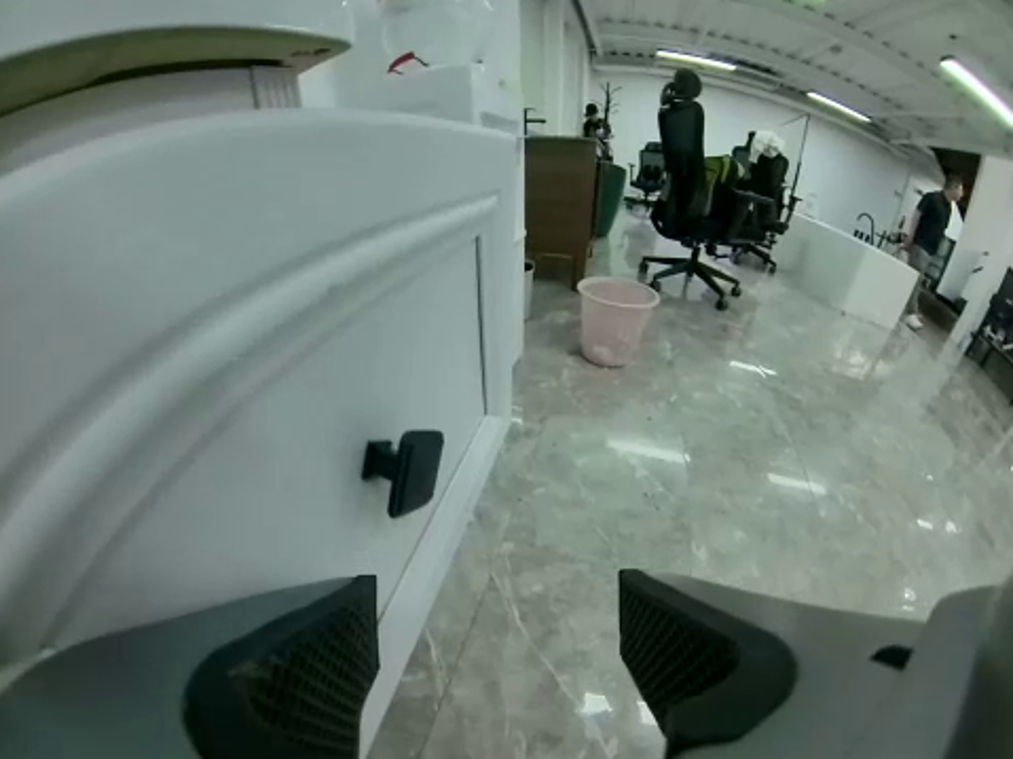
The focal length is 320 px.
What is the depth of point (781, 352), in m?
1.225
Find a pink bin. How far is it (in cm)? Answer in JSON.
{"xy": [618, 307], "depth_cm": 92.6}
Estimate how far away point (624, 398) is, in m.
0.981
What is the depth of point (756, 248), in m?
2.369
